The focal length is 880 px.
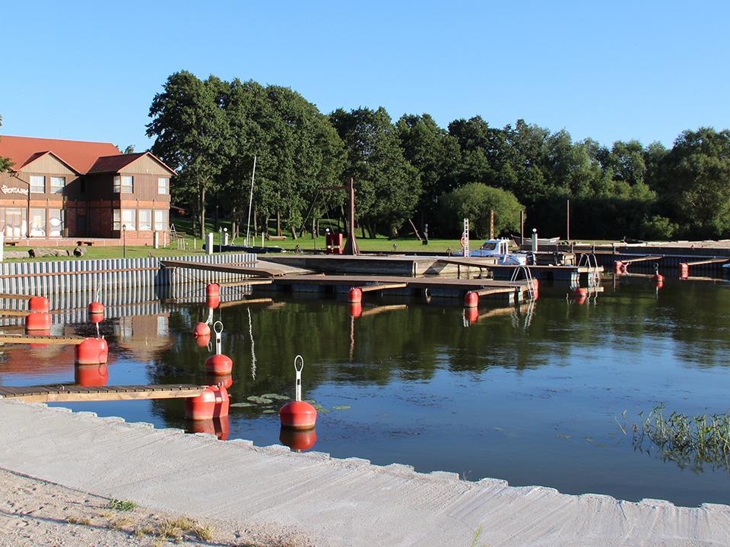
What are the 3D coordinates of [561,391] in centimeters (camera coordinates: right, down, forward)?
(464, 280, 2103)

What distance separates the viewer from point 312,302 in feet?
144

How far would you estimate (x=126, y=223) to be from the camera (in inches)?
2706

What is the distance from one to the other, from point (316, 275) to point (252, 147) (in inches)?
1215

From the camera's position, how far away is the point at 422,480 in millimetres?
9839

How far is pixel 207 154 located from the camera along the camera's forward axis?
245 ft

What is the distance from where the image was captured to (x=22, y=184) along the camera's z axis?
66.1 meters

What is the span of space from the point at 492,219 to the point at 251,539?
66.1m

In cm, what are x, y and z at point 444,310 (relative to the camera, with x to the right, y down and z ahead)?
(362, 169, 4041)

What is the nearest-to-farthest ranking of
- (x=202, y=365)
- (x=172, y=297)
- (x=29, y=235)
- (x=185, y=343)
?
(x=202, y=365)
(x=185, y=343)
(x=172, y=297)
(x=29, y=235)

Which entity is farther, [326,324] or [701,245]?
[701,245]

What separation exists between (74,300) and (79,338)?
18724 millimetres

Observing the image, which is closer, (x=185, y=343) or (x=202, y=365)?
(x=202, y=365)

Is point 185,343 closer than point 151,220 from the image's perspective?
Yes

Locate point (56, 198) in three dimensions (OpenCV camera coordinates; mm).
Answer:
(-24552, -5967, 68842)

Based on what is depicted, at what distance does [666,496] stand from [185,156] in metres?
66.0

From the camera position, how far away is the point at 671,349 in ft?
94.0

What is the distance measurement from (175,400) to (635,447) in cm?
930

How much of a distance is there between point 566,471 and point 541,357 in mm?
12441

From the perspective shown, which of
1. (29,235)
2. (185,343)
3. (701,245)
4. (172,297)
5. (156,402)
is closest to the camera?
(156,402)

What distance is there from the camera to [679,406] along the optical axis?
19.5 m

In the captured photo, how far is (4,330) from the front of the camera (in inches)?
1209

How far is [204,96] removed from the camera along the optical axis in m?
73.7
